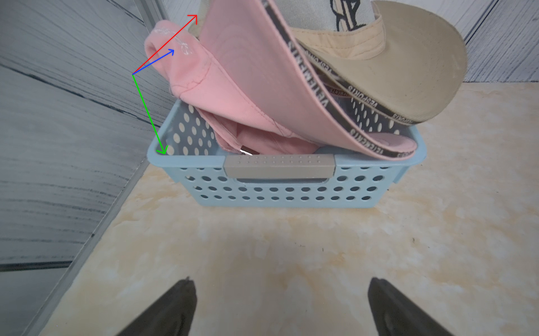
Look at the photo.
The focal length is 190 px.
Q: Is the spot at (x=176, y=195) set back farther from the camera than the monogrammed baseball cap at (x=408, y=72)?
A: Yep
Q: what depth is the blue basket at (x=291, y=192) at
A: The camera is separated from the blue basket at (x=291, y=192) by 17 centimeters.
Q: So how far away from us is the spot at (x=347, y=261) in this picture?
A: The spot at (x=347, y=261) sits 17 centimeters from the camera.
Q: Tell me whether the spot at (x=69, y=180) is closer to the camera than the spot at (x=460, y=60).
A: Nope
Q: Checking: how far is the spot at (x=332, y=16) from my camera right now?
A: The spot at (x=332, y=16) sits 18 centimeters from the camera.
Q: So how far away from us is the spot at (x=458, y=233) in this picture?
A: The distance from the camera to the spot at (x=458, y=233) is 18 centimeters.
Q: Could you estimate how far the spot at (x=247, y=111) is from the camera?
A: The z-distance from the camera to the spot at (x=247, y=111) is 16 centimeters.
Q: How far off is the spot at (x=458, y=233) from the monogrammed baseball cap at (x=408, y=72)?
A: The direct distance between the monogrammed baseball cap at (x=408, y=72) and the spot at (x=458, y=233) works out to 15 centimeters.
